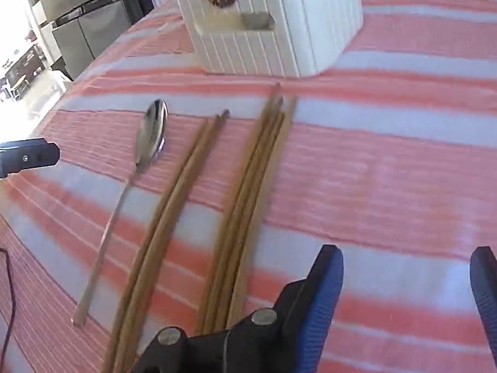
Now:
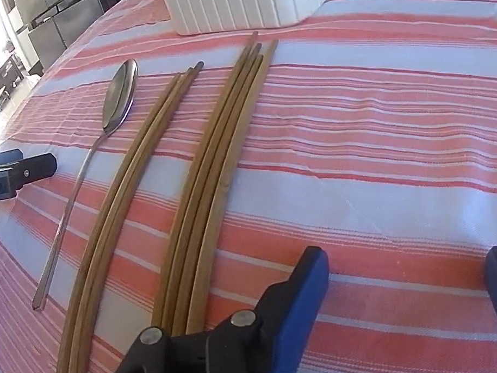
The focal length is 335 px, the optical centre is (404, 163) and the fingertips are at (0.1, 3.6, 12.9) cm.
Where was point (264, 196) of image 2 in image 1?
[285, 254]
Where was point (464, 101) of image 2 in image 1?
[462, 172]
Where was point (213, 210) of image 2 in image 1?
[242, 262]
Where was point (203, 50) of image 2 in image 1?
[228, 96]
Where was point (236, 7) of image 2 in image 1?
[259, 55]
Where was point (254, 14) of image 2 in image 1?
[276, 64]
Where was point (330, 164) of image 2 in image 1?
[341, 228]
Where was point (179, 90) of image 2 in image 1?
[207, 139]
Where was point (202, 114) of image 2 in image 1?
[230, 166]
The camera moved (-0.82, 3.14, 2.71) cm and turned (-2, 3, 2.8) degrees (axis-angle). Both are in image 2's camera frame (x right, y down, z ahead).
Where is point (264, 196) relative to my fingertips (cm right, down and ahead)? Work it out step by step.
Match in image 1: (285, 254)
Lens distortion: too large to triangulate
Depth by eye: about 14.0 cm
Right of the camera: about -6.3 cm
Down from the camera: about 1.5 cm
Offset = (right, down, depth) - fingertips = (-6.3, 1.5, 14.0) - (0.1, 3.6, 12.9) = (-6.4, -2.1, 1.1) cm
Would closing now pinch that exact spot? no
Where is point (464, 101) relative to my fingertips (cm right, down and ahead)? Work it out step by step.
Match in image 1: (462, 172)
Lens distortion: small
Corrected for the turn = (462, 172) rotated by (2, -3, -2.8) degrees = (444, 158)
Parallax in y = 158 - 101 = 57 px
Pixels from centre = 158 - 163 = -5 px
Depth = (focal length * move down - pixels from centre * move ahead) / parallax = (335 * 3.14 - (-5) * 2.71) / 57 = (1051.9 - (-13.55)) / 57 = 1065.45 / 57 = 18.7 cm
Right of the camera: about 3.4 cm
Down from the camera: about -3.6 cm
Offset = (right, down, depth) - fingertips = (3.4, -3.6, 18.7) - (0.1, 3.6, 12.9) = (3.3, -7.2, 5.8) cm
Would closing now pinch that exact spot? no
